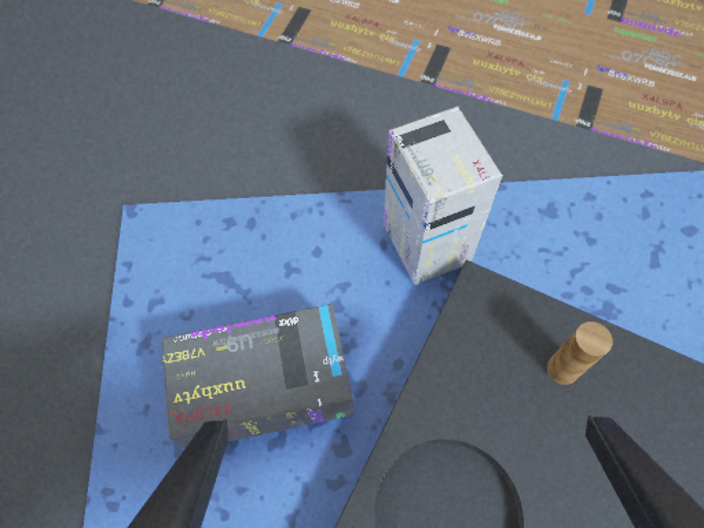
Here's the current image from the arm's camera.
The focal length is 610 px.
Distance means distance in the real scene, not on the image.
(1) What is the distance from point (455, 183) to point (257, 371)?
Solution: around 100 mm
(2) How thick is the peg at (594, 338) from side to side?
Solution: around 12 mm
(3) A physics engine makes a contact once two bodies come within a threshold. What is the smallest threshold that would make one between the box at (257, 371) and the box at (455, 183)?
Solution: around 40 mm
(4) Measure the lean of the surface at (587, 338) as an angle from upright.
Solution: around 90°
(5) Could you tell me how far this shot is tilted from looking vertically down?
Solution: around 26°
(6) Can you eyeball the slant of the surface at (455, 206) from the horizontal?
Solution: around 90°
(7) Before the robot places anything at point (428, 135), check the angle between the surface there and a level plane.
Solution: around 0°
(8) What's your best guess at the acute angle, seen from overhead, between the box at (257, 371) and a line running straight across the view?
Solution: around 12°
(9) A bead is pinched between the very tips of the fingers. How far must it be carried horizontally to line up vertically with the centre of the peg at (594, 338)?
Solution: around 75 mm
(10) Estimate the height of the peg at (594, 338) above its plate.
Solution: around 35 mm
